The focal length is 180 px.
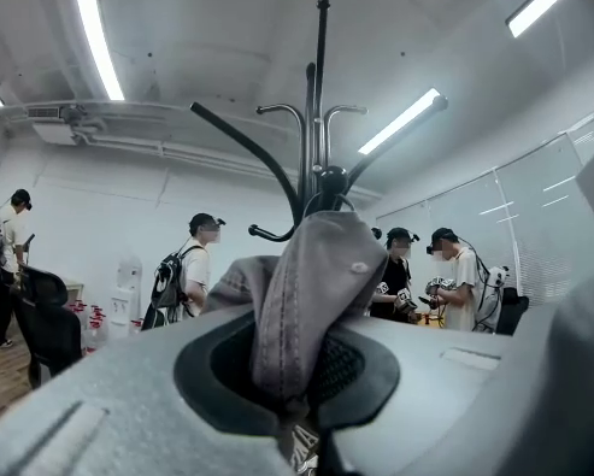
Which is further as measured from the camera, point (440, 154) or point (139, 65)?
point (440, 154)

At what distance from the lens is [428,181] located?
2725 millimetres

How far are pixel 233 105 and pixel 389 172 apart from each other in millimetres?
3388

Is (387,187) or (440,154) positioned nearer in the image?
(440,154)

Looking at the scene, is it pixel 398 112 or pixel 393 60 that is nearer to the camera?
pixel 393 60

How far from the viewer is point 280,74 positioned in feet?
6.575

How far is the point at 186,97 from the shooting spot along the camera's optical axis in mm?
2131

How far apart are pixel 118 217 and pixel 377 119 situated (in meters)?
4.625

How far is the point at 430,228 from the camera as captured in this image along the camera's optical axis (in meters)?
2.609

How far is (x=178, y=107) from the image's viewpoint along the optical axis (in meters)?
1.581

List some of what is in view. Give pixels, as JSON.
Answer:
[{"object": "cap", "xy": [310, 294]}]

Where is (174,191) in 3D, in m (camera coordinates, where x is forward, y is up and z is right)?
(2.449, 0.709, -1.952)

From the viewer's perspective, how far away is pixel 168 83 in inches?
70.34

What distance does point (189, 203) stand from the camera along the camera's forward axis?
253.9cm

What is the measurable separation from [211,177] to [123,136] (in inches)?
61.04

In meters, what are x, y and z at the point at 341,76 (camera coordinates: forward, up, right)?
(2.017, 2.309, 0.710)

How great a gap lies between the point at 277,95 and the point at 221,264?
2834mm

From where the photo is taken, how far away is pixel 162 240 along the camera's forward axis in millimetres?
2267
